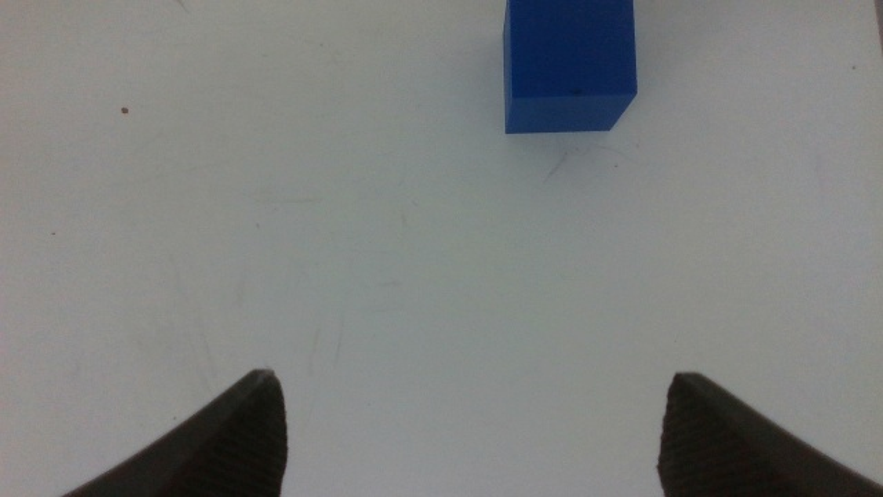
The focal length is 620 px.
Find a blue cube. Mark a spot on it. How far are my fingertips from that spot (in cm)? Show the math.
Where the fingertips would meet: at (470, 420), depth ≈ 11.9 cm
Blue cube: at (571, 62), depth ≈ 24.9 cm
Ahead = object depth - fingertip depth = 24.9 - 11.9 = 13.0 cm
Right of the fingertips ≈ 4.8 cm
Down from the fingertips ≈ -10.7 cm
Total distance = sqrt(ahead^2 + right^2 + down^2) = sqrt(13.0^2 + 4.8^2 + (-10.7)^2) = 17.5 cm
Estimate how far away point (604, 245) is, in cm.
29.1
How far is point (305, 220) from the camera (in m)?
0.301
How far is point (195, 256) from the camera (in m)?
0.301
